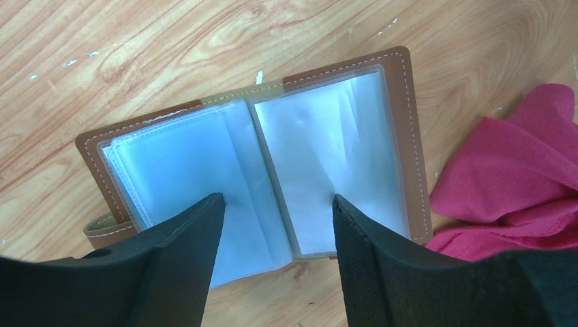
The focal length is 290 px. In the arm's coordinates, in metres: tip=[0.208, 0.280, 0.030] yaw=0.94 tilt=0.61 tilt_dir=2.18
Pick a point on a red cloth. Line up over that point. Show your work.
Red cloth: at (506, 187)
Where the gripper would land: (274, 199)
Error right in the image ~ 0.121 m
Error up in the image ~ 0.004 m
Image right, in the arm's axes = (cos(yaw), sin(yaw)) = (cos(0.94), sin(0.94)) = (0.590, 0.808)
Image up, in the arm's axes = (-sin(yaw), cos(yaw)) = (-0.808, 0.590)
Move = error right * image right + error up * image up = 0.121 * (0.590, 0.808) + 0.004 * (-0.808, 0.590) = (0.068, 0.100) m
Goal = tip + move = (0.208, 0.280) + (0.068, 0.100) = (0.276, 0.380) m
Distance to move = sqrt(0.068**2 + 0.100**2) = 0.121 m
Lined up before moving (within 0.02 m)? 0.121 >= 0.02, so no
